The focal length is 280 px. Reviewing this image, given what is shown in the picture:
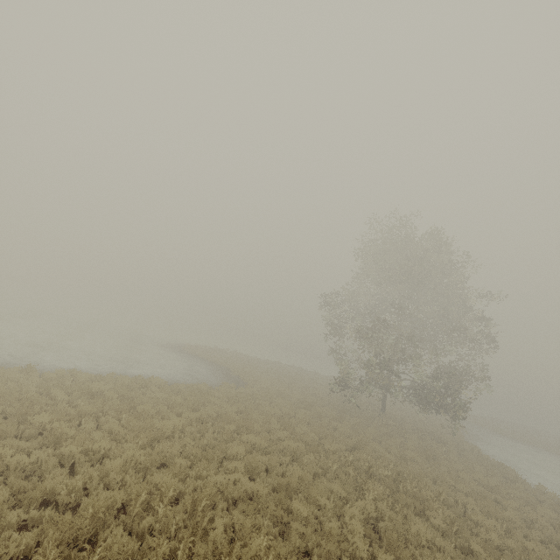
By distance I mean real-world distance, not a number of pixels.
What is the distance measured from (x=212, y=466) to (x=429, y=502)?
823cm

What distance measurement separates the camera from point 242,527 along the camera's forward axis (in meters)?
7.27

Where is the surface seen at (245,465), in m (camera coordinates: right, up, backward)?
(-1.28, -6.87, -10.39)

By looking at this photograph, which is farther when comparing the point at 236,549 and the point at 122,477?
the point at 122,477

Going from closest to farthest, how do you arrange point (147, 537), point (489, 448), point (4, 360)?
point (147, 537) → point (4, 360) → point (489, 448)

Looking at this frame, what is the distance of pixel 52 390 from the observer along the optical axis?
37.0 ft

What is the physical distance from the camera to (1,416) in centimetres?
903

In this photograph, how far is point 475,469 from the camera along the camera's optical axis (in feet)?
56.3

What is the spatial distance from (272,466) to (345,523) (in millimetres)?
3029

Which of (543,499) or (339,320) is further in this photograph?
(339,320)

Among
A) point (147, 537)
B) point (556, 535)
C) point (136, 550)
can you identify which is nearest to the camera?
point (136, 550)

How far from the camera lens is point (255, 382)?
24.5 metres

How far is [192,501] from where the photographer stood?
6988 millimetres

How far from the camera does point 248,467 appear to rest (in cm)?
1004

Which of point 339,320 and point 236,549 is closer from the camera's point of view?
point 236,549

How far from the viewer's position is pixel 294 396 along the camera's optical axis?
21953mm

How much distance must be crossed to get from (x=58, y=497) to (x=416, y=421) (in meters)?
26.7

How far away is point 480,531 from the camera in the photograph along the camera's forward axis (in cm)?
998

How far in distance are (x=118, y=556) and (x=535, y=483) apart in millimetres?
26658

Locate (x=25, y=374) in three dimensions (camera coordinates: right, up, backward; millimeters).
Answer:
(-11092, -4105, -12219)
